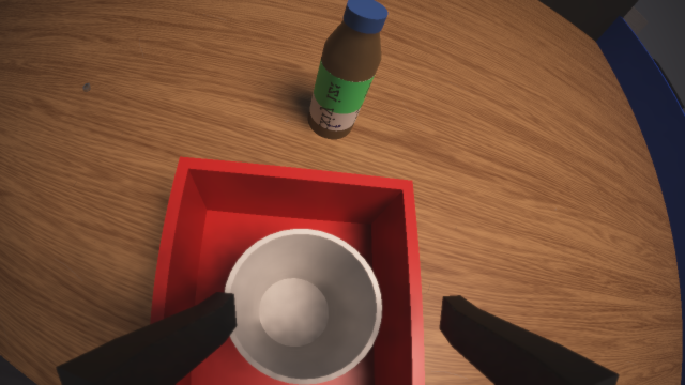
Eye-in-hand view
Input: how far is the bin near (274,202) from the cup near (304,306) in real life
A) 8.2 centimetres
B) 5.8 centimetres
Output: A
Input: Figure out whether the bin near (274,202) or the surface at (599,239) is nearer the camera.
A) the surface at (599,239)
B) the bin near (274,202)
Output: B
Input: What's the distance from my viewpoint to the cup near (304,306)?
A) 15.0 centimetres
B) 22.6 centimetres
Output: B
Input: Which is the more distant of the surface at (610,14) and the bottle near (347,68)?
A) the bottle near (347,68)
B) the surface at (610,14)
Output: B
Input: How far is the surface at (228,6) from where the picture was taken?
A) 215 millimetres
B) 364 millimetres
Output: B
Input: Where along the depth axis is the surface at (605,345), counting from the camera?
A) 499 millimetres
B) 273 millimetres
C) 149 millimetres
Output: B
